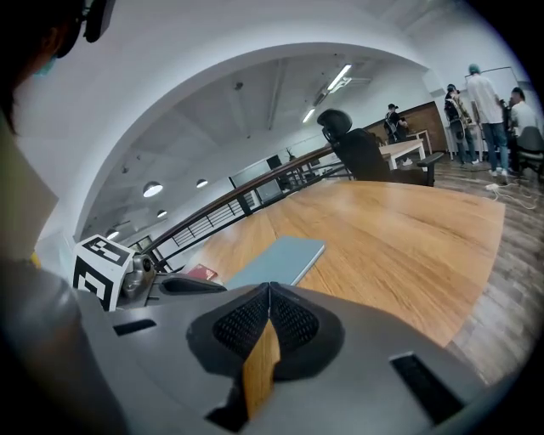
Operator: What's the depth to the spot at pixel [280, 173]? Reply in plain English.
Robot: Looking through the camera, the spot at pixel [280, 173] is about 1.033 meters away.
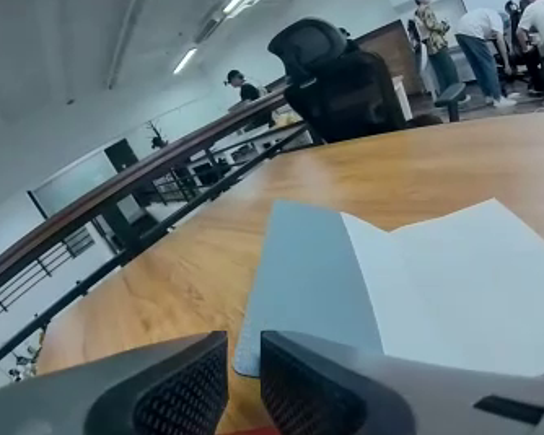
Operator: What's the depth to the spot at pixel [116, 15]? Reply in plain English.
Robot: Looking through the camera, the spot at pixel [116, 15] is about 2.580 meters away.
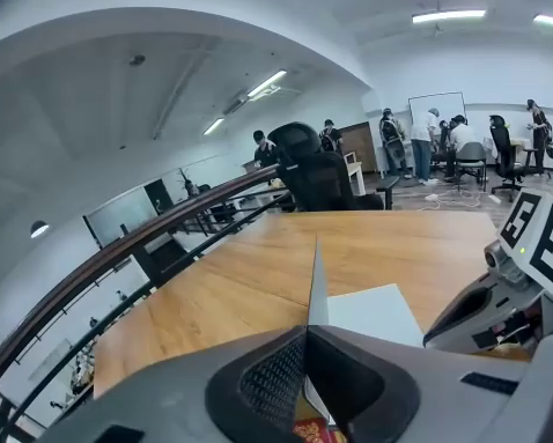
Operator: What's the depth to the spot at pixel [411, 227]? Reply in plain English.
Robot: Looking through the camera, the spot at pixel [411, 227] is about 0.413 meters away.
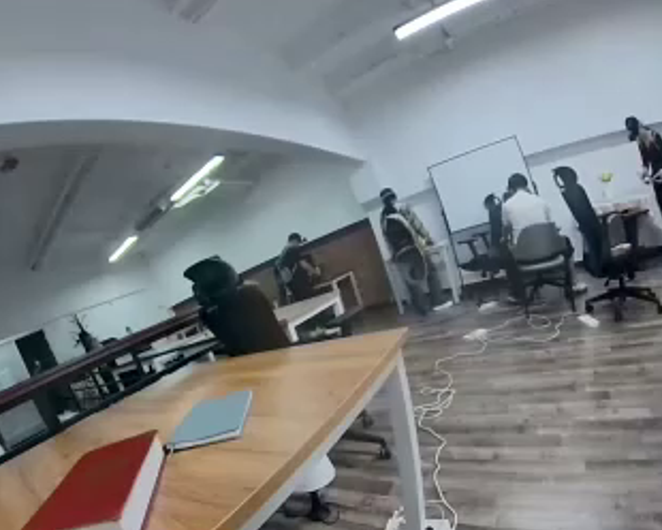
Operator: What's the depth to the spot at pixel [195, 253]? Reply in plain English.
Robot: Looking through the camera, the spot at pixel [195, 253] is about 5.891 meters away.
